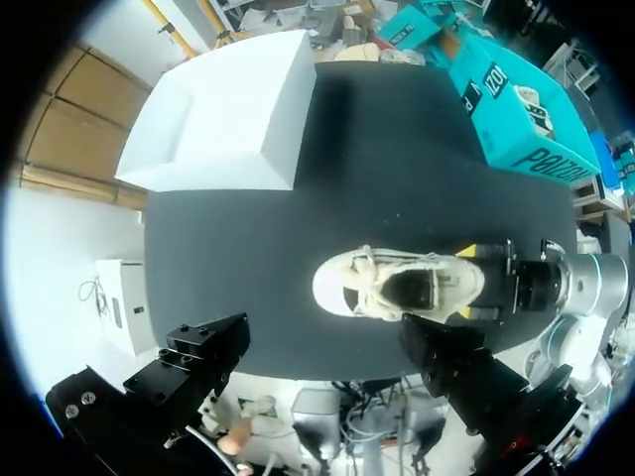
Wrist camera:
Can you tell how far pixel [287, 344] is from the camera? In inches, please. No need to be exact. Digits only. 13
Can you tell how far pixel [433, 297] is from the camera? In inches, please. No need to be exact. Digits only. 9
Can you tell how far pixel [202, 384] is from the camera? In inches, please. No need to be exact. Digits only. 2
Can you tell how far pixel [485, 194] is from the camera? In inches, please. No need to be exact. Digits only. 12
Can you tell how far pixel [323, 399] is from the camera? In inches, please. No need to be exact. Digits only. 33
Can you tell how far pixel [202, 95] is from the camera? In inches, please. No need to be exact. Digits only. 15
